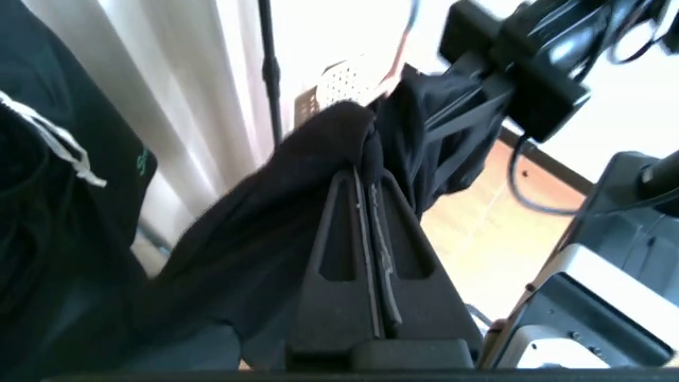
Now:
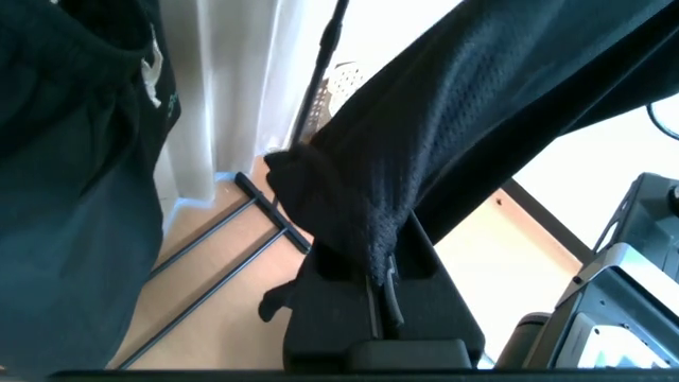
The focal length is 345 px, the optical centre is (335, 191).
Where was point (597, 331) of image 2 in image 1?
[535, 346]
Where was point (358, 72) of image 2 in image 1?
[349, 71]
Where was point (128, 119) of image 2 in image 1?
[32, 235]
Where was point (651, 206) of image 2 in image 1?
[617, 194]
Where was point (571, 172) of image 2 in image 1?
[599, 131]
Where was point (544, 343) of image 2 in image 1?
[487, 359]
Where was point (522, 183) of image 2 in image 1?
[548, 149]
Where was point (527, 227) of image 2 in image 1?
[560, 195]
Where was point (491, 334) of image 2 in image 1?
hidden
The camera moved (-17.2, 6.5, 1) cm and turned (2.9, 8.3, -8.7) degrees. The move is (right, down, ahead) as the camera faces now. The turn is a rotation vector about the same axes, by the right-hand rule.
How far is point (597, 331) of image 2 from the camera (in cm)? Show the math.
Match in image 1: (535, 346)
Lens distortion: small
Corrected for the turn = (535, 346) rotated by (-2.9, -8.3, 8.7) degrees = (452, 380)
Shift in x = 452 - 597 = -145 px
Pixels from centre = 452 - 335 = 117 px
Depth = (focal length * move right - pixels from centre * move ahead) / shift = (345 * (-17.2) - 117 * 1) / (-145) = (-5934 - 117) / (-145) = -6051 / (-145) = 41.7 cm
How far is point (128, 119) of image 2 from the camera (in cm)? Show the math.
Match in image 1: (32, 235)
Lens distortion: small
Corrected for the turn = (32, 235) rotated by (-2.9, -8.3, 8.7) degrees = (-77, 203)
Shift in x = -77 - 128 = -205 px
Pixels from centre = -77 - 335 = -412 px
Depth = (focal length * move right - pixels from centre * move ahead) / shift = (345 * (-17.2) - (-412) * 1) / (-205) = (-5934 - (-412)) / (-205) = -5522 / (-205) = 26.9 cm
